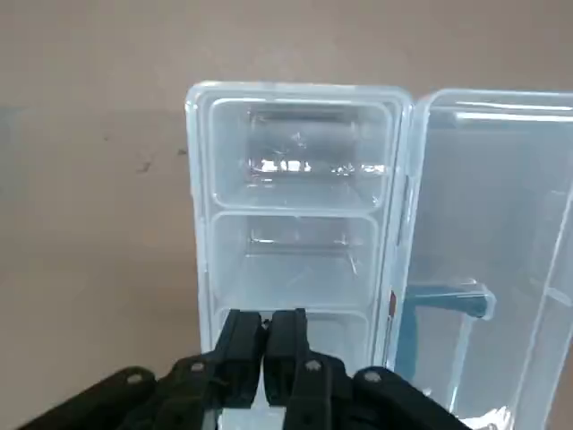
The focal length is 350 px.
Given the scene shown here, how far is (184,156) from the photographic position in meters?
0.273

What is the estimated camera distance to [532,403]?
23.7cm

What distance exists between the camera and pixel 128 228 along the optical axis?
0.293 meters

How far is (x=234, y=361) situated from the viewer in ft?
0.366

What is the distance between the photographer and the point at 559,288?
21.0 centimetres

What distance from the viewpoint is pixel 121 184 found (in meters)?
0.282

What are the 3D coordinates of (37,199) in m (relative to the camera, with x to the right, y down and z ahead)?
(-0.213, -0.016, 0.290)

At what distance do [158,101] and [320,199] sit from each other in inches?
5.82

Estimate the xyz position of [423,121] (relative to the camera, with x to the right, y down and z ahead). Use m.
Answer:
(0.064, -0.047, 0.165)

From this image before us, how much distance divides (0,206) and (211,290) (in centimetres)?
23.1

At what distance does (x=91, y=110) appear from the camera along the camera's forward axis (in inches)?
10.55

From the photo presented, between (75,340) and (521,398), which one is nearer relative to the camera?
(521,398)

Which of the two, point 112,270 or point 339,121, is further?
point 112,270

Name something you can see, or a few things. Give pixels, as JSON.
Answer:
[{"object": "transparent box", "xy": [292, 270]}]

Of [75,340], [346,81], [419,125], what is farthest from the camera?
[75,340]

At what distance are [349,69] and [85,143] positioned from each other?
21.4 centimetres

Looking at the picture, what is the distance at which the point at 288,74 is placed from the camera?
253 mm

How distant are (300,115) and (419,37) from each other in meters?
0.099
